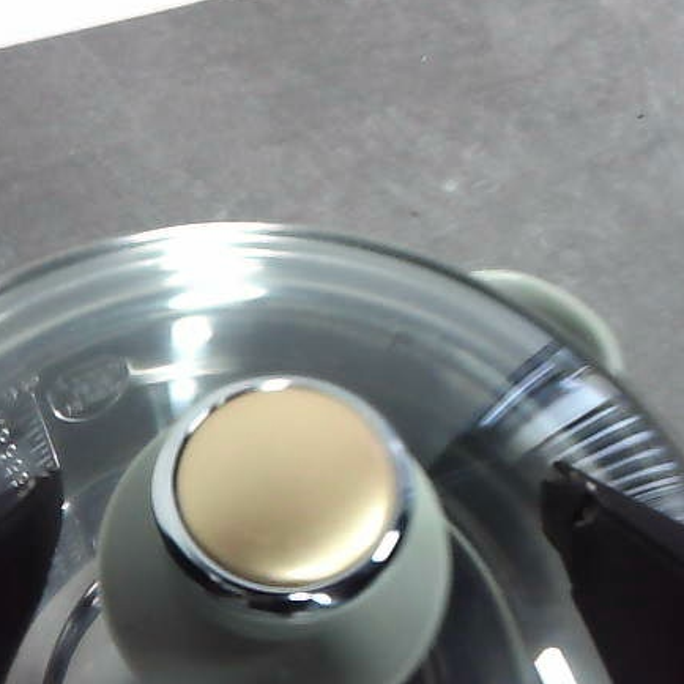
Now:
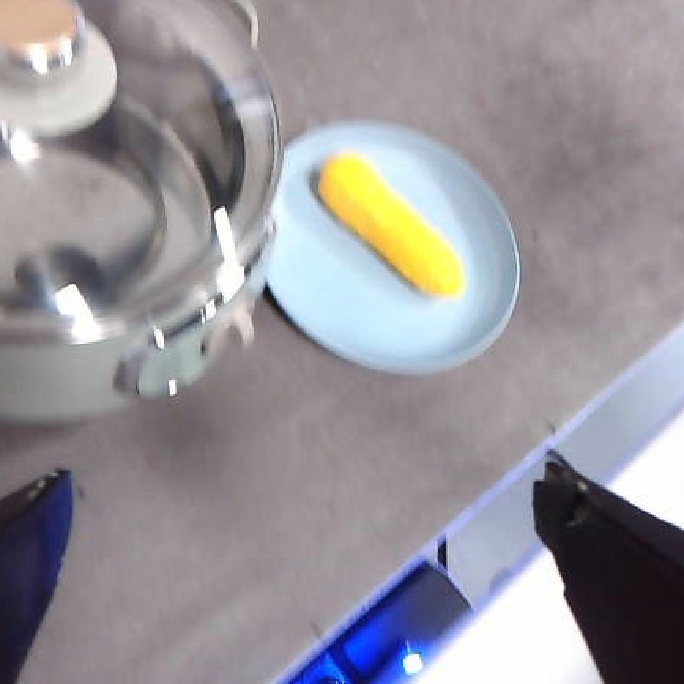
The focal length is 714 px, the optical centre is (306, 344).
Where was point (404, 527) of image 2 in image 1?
out of view
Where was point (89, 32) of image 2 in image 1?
[397, 457]
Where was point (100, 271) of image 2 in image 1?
out of view
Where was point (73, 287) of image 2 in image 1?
out of view
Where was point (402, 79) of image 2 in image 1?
out of view
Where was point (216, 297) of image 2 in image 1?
out of view
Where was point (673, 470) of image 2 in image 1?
out of view
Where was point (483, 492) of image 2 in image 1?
out of view
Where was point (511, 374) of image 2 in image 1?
out of view
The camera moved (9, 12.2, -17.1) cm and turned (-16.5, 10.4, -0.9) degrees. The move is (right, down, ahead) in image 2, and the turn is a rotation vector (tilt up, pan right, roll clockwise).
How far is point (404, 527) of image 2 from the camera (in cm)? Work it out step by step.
Same point in image 1: out of view, so can't triangulate
Estimated depth ≈ 45.4 cm
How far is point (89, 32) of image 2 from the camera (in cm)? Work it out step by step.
Same point in image 1: (397, 457)
Lens distortion: small
Corrected for the turn = (397, 457) rotated by (16.5, -10.4, 0.9) degrees = (266, 250)
Disparity in y = 250 - 32 = 218 px
Pixels from centre = 250 - 344 = -94 px
Depth = (focal length * move down - pixels from centre * move ahead) / disparity = (714 * 12.2 - (-94) * (-17.1)) / 218 = (8710.8 - 1607.4) / 218 = 7103.4 / 218 = 32.6 cm
